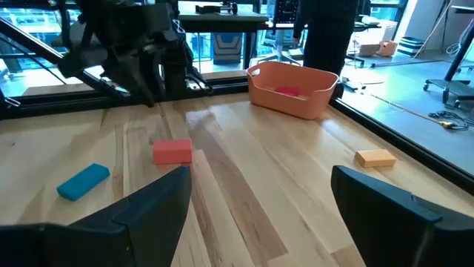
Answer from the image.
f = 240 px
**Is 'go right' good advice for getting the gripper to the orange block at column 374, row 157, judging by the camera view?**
yes

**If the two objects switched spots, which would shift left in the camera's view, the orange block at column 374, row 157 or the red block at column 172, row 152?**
the orange block

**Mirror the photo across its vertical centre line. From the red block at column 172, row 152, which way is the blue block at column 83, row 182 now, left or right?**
right

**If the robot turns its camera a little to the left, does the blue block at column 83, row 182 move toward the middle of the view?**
yes

